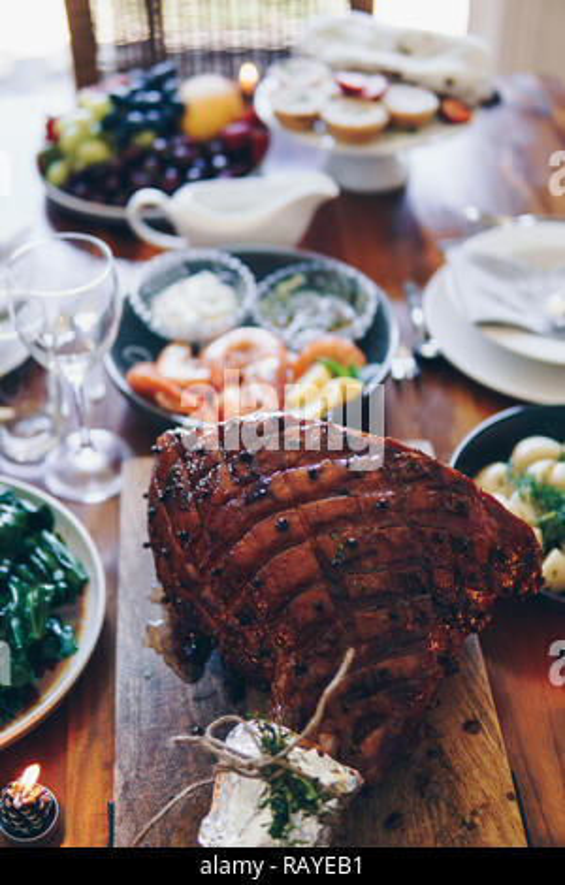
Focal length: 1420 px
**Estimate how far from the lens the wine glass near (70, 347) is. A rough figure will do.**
Roughly 1.2 m.

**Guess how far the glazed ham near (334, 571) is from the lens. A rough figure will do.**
Roughly 1.0 m.

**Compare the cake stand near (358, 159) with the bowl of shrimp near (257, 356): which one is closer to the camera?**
The bowl of shrimp.

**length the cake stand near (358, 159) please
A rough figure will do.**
Roughly 0.2 m.

